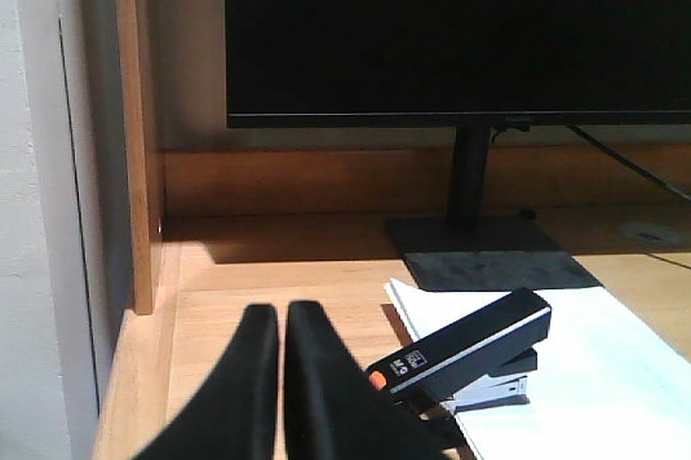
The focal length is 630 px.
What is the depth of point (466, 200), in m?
0.68
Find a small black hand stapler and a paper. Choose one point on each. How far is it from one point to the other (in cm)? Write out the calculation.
Small black hand stapler: at (472, 363), depth ~ 40.2 cm
Paper: at (607, 446), depth ~ 38.2 cm
Offset in the image plane ~ 8.7 cm
Depth offset = 40.2 - 38.2 = 2.0 cm
Total distance = sqrt(offset in the image plane**2 + depth offset**2) = sqrt(8.7**2 + 2.0**2) = 8.9 cm
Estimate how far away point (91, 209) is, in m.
0.61
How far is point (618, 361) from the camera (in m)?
0.46
